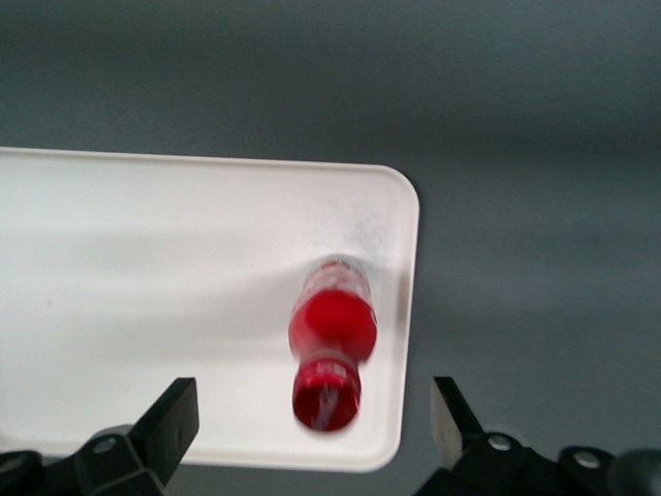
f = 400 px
**At what distance from the camera does the point at [469, 140] appear? Measure in centimetres.**
31.4 centimeters

**How far away from the viewer does the coke bottle at [332, 327] sit? Measure in centimetres.**
20.0 centimeters

**From the camera, how far is the point at [627, 67]? Measure in centimetres.**
30.5 centimeters

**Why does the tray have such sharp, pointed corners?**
The tray's corners are actually rounded, not sharp or pointed.

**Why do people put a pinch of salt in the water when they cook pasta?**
Salt in the water seasons the pasta as it cooks, so it tastes better.

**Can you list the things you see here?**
I can see a bottle with a red cap, a white tray, a dark grey surface and two black gripper fingers.

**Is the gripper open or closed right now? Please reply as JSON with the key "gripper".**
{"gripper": "open"}

**distance from camera to the point at [372, 114]? Measure in centimetres.**
31.1 centimeters

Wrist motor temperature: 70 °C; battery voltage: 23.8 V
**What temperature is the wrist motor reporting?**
70 °C

